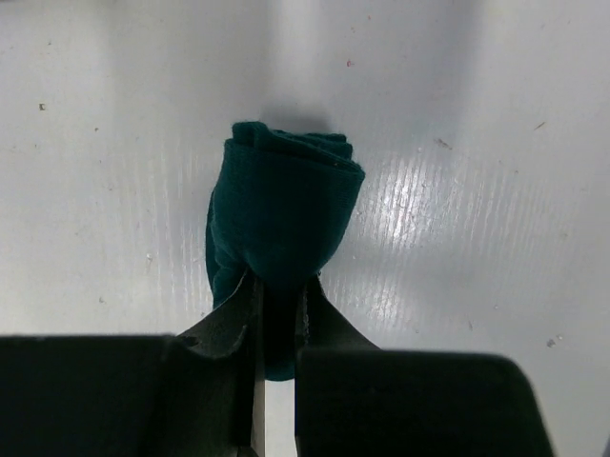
Q: The spot at pixel [221, 132] closer than the dark teal sock at [286, 205]?
A: No
Q: Give the depth of the spot at pixel [602, 114] relative to the camera.
A: Approximately 149 mm
Q: Work out whether the spot at pixel [308, 237] or the spot at pixel [208, 117] is the more distant one.
A: The spot at pixel [208, 117]
Q: From where this photo was taken, how far away is the spot at pixel [367, 202]?
A: Approximately 160 mm
Q: How far away does the spot at pixel [202, 113] sit from the point where this was shot?
A: Approximately 150 mm
Q: what depth is the spot at pixel [202, 26] at
A: Approximately 140 mm
Q: distance from the spot at pixel [202, 26] to the dark teal sock at [286, 205]?
A: Approximately 81 mm
